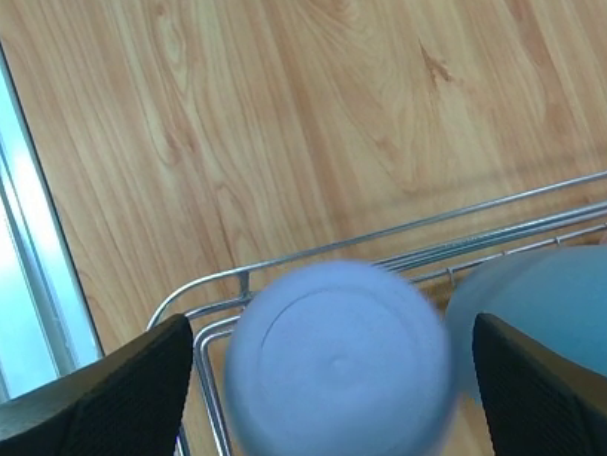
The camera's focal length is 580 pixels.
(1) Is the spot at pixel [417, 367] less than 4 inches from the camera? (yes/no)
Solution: no
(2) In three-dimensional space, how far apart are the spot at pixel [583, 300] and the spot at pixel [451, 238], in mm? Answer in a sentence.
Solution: The distance from the spot at pixel [583, 300] to the spot at pixel [451, 238] is 118 millimetres.
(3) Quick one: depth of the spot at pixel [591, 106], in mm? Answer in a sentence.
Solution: The z-distance from the camera to the spot at pixel [591, 106] is 319 millimetres.
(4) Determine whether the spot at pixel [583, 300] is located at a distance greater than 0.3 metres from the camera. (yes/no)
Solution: no
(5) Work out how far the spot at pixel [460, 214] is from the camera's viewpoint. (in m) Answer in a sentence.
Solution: From the lens, the spot at pixel [460, 214] is about 0.30 metres away.
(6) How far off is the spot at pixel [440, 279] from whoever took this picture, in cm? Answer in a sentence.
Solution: The spot at pixel [440, 279] has a depth from the camera of 29 centimetres.
